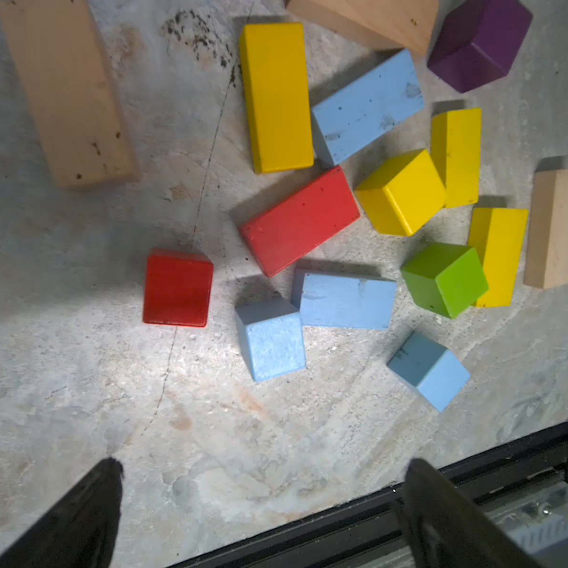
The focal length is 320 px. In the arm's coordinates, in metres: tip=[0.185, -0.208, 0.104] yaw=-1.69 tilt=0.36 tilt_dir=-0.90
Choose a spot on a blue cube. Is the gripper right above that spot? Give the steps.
Blue cube: at (271, 339)
Spot straight below the gripper: (219, 345)
Error right in the image ~ 0.023 m
Error up in the image ~ 0.013 m
Image right, in the arm's axes = (cos(yaw), sin(yaw)) = (cos(-1.69), sin(-1.69)) = (-0.119, -0.993)
Image up, in the arm's axes = (-sin(yaw), cos(yaw)) = (0.993, -0.119)
Move = error right * image right + error up * image up = 0.023 * (-0.119, -0.993) + 0.013 * (0.993, -0.119) = (0.010, -0.024) m
New position = tip + move = (0.185, -0.208) + (0.010, -0.024) = (0.195, -0.232) m
Length of the move = sqrt(0.010**2 + (-0.024)**2) = 0.026 m
Lined up (within 0.02 m)? 0.026 >= 0.02, so no
